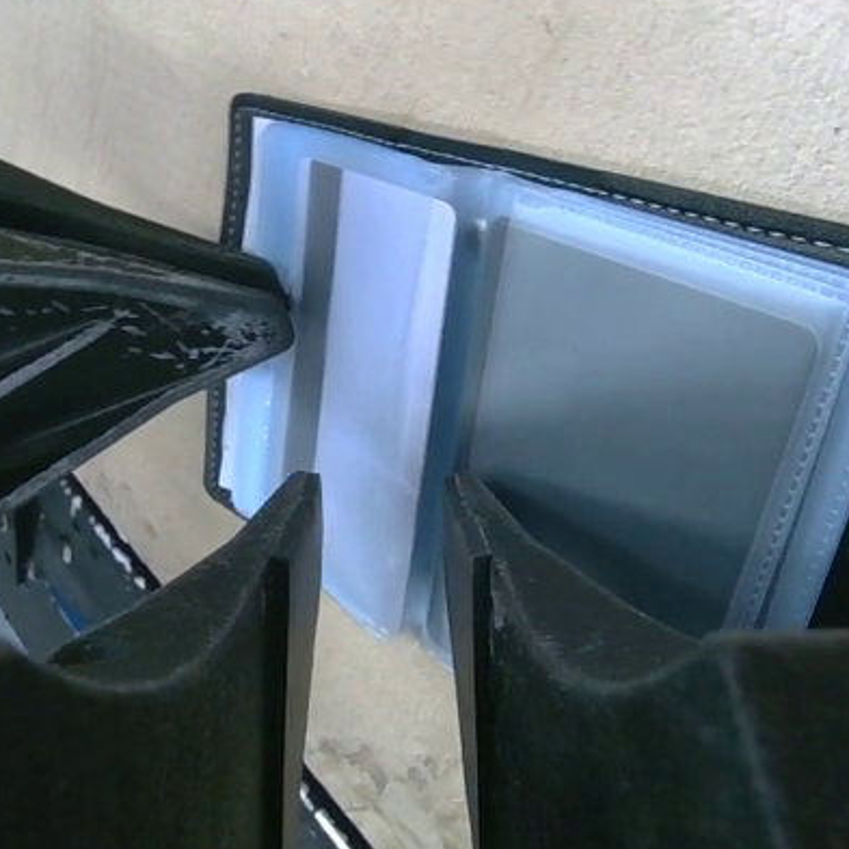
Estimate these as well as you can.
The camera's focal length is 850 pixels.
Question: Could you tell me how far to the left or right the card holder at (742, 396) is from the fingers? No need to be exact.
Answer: Right by 2 inches

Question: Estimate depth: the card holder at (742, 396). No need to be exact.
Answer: About 4 inches

